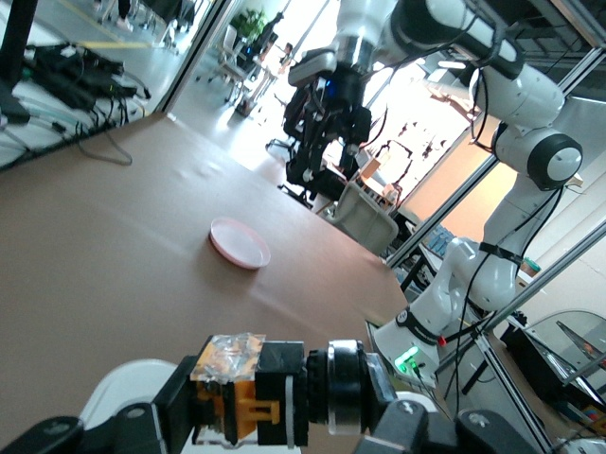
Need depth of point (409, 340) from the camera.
100.7 cm.
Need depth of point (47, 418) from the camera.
42.9 cm.
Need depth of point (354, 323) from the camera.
110.0 cm.
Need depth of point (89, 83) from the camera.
111.9 cm.
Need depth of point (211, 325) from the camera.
71.7 cm.
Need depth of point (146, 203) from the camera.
89.8 cm.
